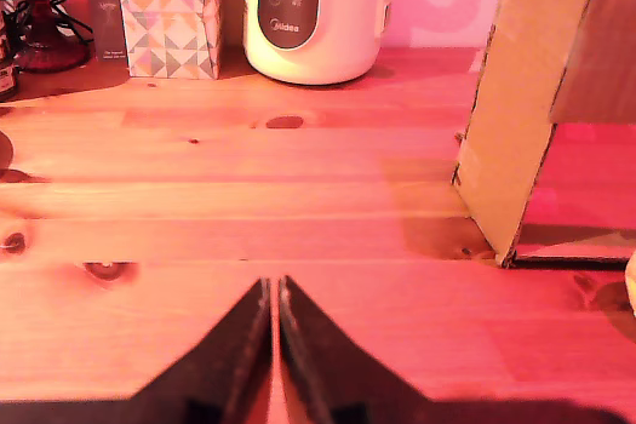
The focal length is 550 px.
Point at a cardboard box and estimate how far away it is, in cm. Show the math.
Pixel: (171, 5)
Edges: (124, 18), (219, 18)
Size in pixels = 219 − 124 = 95 px
True size ≈ 10.0 cm
Distance = focal length × true size / size in pixels = 550 × 10.0 / 95 = 57.9 cm
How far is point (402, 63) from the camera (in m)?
0.613
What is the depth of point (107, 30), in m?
0.611
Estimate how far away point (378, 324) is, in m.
0.299
